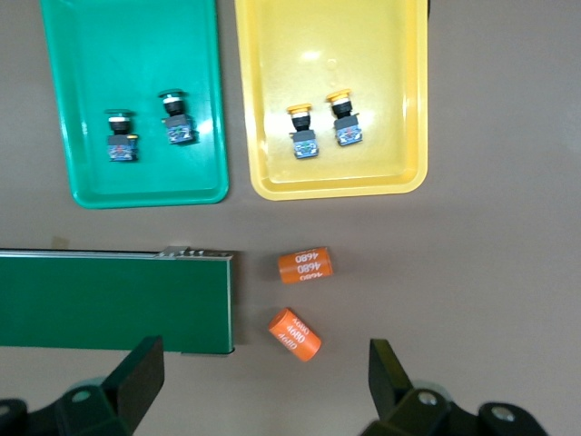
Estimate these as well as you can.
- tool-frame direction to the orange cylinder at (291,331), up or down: Down.
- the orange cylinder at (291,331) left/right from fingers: 1.3 centimetres right.
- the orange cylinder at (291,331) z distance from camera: 56.6 centimetres.
